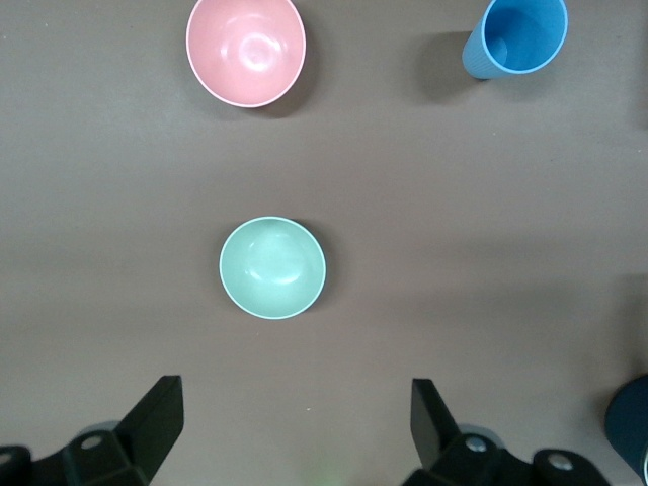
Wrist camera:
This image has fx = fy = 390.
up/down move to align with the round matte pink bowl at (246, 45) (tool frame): up: 266 mm
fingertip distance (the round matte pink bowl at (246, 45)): 445 mm
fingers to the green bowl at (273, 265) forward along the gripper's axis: 378 mm
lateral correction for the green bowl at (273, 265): left
